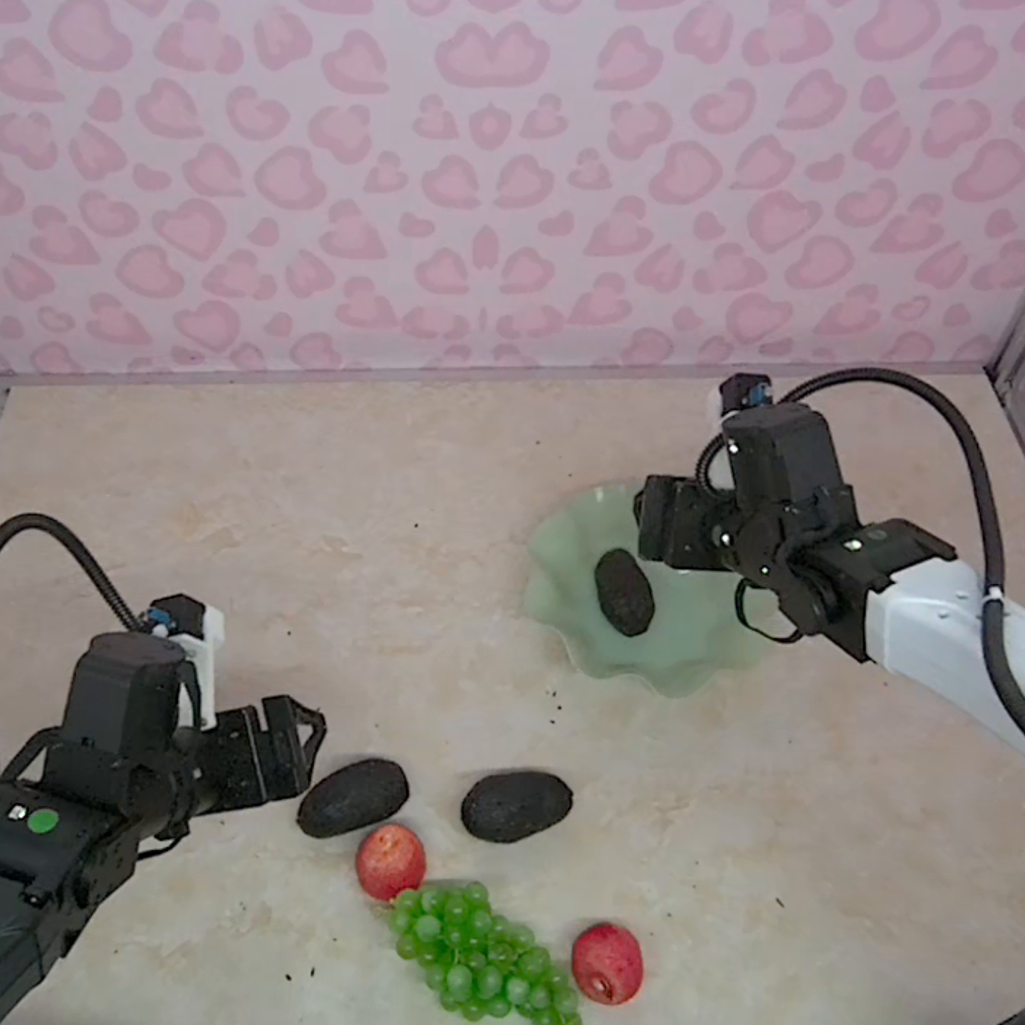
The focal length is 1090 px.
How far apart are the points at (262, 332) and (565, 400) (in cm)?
34.8
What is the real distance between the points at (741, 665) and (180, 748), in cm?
50.4
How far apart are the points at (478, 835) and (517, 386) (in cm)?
52.9
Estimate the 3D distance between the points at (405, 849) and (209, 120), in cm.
67.6
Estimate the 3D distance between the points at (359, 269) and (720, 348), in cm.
42.3
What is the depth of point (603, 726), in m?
0.961
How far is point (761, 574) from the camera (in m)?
0.723
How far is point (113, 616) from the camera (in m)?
0.719
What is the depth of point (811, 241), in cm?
114.0
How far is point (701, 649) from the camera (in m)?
0.998
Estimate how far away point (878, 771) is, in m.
0.932
